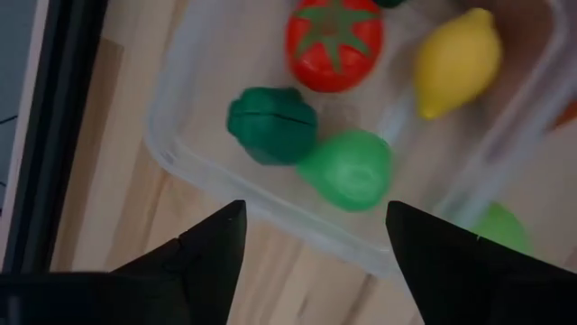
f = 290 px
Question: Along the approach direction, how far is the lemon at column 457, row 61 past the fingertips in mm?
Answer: 66

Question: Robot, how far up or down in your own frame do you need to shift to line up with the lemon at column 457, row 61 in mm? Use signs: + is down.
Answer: -55

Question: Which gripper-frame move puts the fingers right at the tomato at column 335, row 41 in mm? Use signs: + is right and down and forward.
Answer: (+12, -64, +56)

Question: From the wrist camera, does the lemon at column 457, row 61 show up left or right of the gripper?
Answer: right

